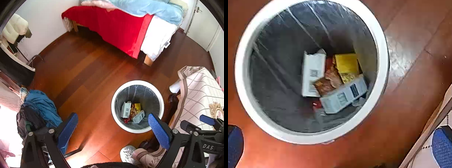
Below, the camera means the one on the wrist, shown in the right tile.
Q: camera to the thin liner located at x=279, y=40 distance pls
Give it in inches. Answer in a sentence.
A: The thin liner located at x=279, y=40 is at a depth of 17.6 inches.
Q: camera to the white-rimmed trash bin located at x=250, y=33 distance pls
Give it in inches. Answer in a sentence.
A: The white-rimmed trash bin located at x=250, y=33 is at a depth of 14.8 inches.
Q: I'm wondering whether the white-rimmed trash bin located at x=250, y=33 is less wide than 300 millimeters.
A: yes
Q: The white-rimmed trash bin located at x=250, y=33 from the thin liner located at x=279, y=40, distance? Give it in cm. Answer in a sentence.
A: The distance from the white-rimmed trash bin located at x=250, y=33 to the thin liner located at x=279, y=40 is 8.0 centimeters.
